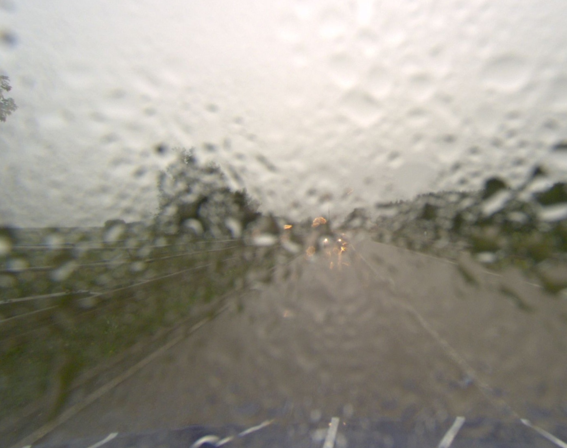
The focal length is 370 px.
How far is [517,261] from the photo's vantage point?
11127 mm

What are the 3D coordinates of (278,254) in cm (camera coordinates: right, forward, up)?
(-11, 2089, -168)

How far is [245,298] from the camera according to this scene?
1104cm

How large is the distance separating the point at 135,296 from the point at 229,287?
411 centimetres

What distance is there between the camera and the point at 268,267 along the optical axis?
48.9 feet

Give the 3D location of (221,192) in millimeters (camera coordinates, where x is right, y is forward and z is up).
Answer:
(-4005, 26084, 2106)

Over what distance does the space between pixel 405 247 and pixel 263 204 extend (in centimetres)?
1490

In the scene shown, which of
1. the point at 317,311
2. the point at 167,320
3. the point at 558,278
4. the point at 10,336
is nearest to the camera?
the point at 10,336

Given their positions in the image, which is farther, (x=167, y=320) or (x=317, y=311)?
(x=317, y=311)

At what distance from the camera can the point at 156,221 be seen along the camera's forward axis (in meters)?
26.2

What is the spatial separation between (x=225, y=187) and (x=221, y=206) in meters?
1.73

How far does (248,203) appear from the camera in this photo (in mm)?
37356

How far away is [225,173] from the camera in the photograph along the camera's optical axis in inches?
1075

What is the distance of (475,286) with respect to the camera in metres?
9.54

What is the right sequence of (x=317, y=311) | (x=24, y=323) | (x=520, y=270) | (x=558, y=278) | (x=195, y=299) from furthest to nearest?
(x=520, y=270) > (x=558, y=278) > (x=195, y=299) > (x=317, y=311) > (x=24, y=323)

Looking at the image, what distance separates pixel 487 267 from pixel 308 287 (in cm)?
711

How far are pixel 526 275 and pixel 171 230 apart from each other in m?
21.7

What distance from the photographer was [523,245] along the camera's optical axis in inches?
678

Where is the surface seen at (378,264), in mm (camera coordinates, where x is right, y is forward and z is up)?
(4514, 16848, -1894)

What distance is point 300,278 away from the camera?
13071 mm

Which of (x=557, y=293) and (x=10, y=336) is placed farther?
(x=557, y=293)

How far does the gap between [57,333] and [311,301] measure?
16.8 ft

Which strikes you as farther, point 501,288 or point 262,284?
point 262,284
